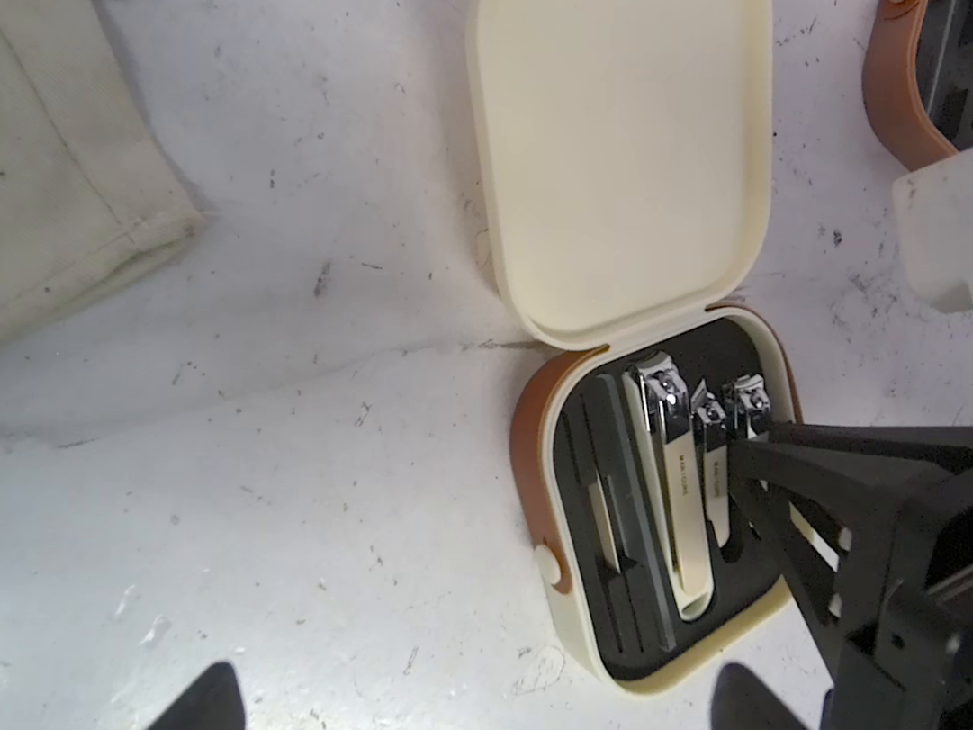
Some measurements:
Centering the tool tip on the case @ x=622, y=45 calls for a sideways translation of 0.04 meters to the right.
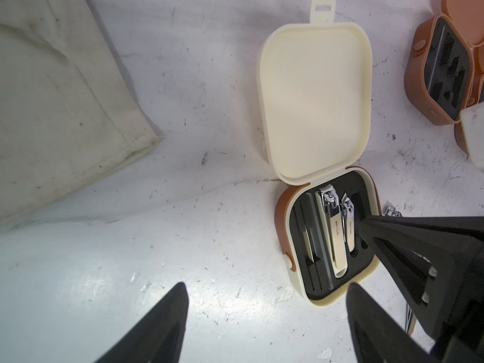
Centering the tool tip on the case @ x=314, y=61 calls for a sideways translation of 0.03 meters to the right.
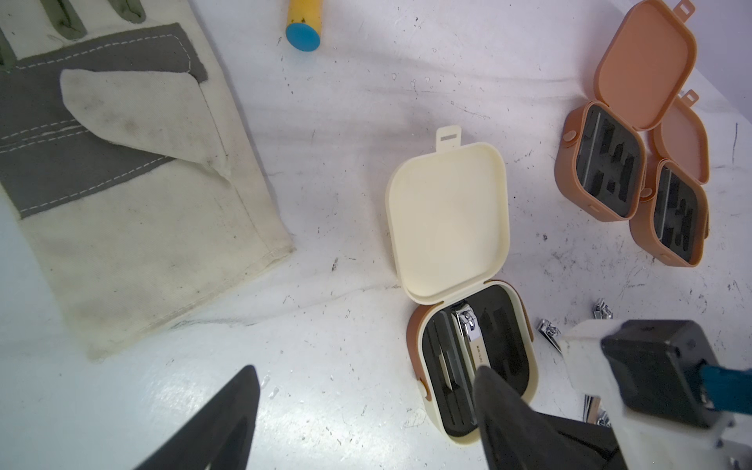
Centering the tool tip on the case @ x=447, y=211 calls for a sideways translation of 0.06 meters to the right.
